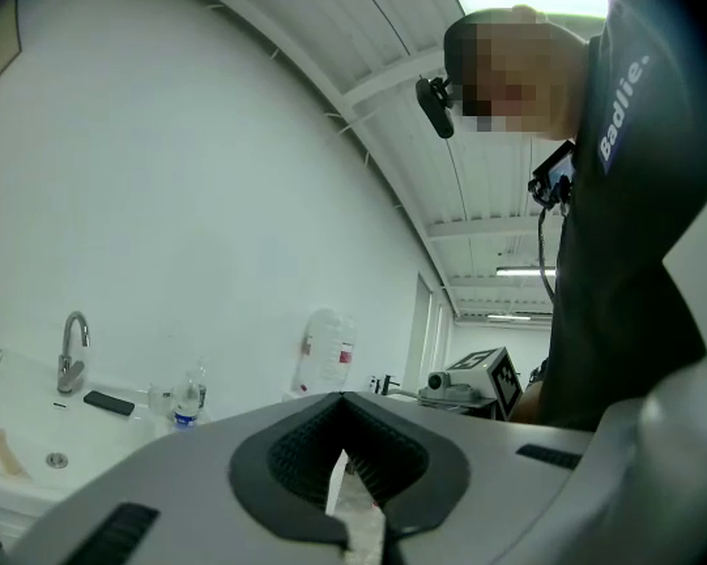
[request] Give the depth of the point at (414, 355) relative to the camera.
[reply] 2.79 m.
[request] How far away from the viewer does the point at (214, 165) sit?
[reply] 0.66 m.
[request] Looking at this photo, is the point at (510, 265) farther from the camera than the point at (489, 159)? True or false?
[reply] True.
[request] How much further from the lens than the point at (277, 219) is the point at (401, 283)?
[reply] 1.32 m.
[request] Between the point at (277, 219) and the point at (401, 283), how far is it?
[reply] 1.65 m.
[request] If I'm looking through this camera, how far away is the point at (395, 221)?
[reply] 2.22 m.
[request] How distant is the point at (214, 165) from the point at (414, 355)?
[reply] 3.06 m.
